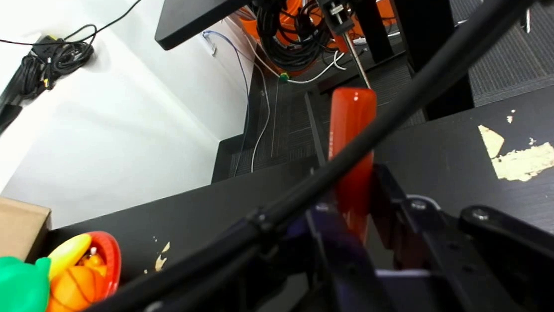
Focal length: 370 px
**Question:** Can you tell how far point (220, 213) is from the camera (m)?
**Answer:** 0.46 m

**Question:** How far from the camera would you say point (118, 4) is (m)?
**Answer:** 1.28 m

**Question:** Can you tell how far point (190, 128) is from the camera (m)?
**Answer:** 1.43 m

**Question:** How far away does point (387, 94) sit from the point where this was shot (m)?
**Answer:** 1.40 m

**Question:** Find the distance between point (58, 305) and the camera. I need it in m.
**Answer:** 0.39 m

